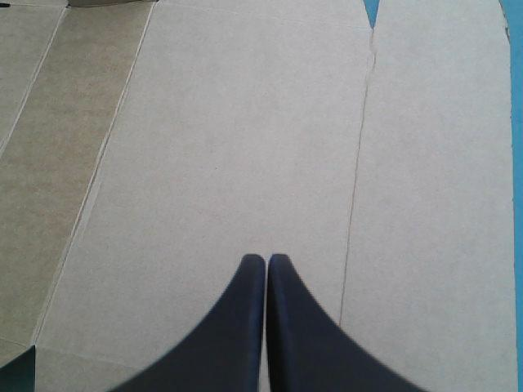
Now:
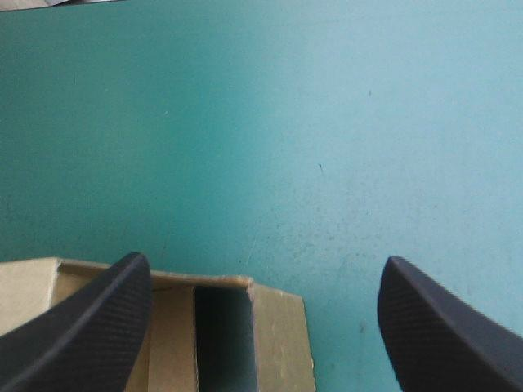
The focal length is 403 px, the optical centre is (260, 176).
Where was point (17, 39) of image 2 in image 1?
out of view
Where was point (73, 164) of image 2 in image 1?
out of view
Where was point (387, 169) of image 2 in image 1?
out of view
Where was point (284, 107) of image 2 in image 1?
out of view
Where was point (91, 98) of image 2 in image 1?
out of view
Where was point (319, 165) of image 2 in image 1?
out of view
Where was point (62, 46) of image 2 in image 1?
out of view
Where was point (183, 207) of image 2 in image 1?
out of view
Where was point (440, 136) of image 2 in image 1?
out of view
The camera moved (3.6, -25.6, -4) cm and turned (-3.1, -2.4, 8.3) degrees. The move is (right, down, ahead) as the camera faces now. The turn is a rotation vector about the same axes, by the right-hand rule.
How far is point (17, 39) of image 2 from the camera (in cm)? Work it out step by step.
In image 1: out of view, so can't triangulate
Depth by eye ≈ 52.3 cm
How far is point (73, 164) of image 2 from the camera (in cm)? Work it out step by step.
In image 1: out of view, so can't triangulate
Depth by eye ≈ 44.8 cm
